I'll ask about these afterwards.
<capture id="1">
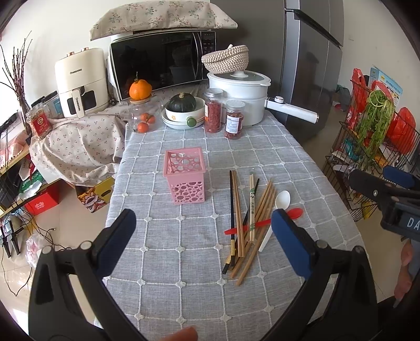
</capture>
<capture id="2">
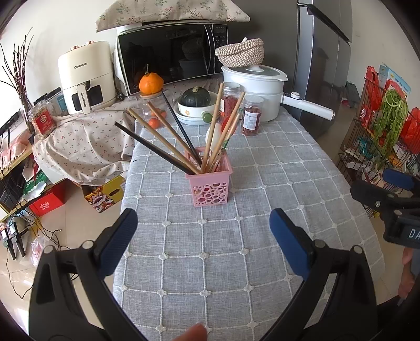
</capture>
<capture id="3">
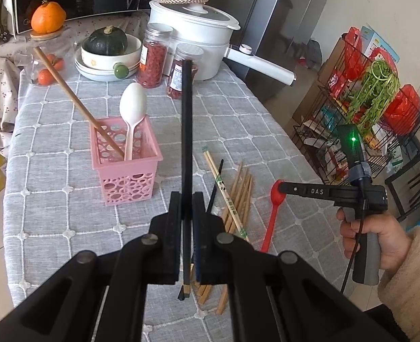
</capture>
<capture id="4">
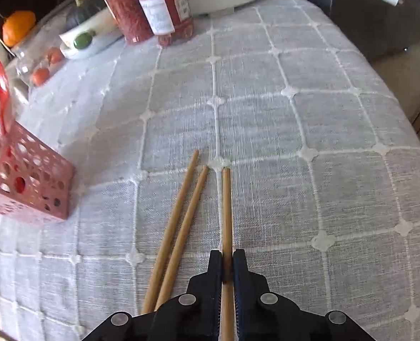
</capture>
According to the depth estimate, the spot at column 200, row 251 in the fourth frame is 148 millimeters from the camera.
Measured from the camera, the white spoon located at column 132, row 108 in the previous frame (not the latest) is 227 millimeters away.
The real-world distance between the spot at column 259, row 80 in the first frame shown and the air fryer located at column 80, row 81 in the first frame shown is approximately 665 millimeters.
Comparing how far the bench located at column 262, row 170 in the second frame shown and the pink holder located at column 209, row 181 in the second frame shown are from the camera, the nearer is the pink holder.
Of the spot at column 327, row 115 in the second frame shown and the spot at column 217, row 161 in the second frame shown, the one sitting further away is the spot at column 327, row 115 in the second frame shown.
